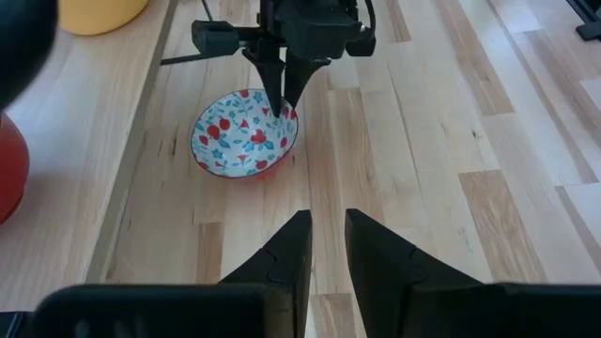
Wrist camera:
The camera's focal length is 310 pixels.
Query: Relative position in the image: is the yellow bowl at pixel (88, 17) right or left of the floral mini bowl at pixel (242, 140)?
A. left
B. right
Result: A. left
Query: Toward the yellow bowl at pixel (88, 17), does the floral mini bowl at pixel (242, 140) need to move up or down in the image?
A. down
B. up
Result: B. up
Query: Is the floral mini bowl at pixel (242, 140) narrower than 60mm or not?
A. Yes
B. No
Result: B. No
